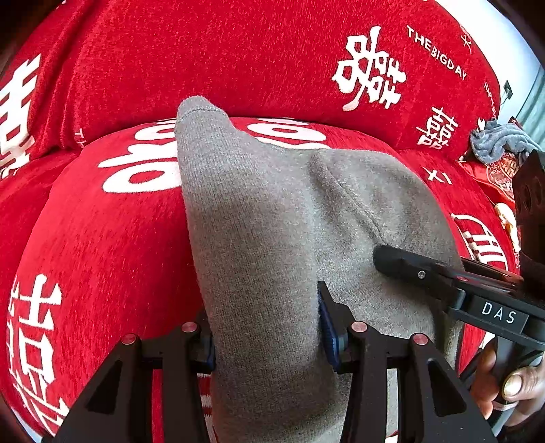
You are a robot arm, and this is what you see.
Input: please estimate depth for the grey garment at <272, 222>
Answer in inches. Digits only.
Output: 3.8
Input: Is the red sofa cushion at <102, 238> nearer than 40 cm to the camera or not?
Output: yep
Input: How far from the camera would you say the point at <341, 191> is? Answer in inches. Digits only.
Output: 6.1
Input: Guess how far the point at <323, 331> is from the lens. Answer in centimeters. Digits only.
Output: 8.6
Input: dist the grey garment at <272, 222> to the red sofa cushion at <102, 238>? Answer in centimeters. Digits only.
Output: 17.4
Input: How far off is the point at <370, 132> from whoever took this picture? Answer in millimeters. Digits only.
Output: 423
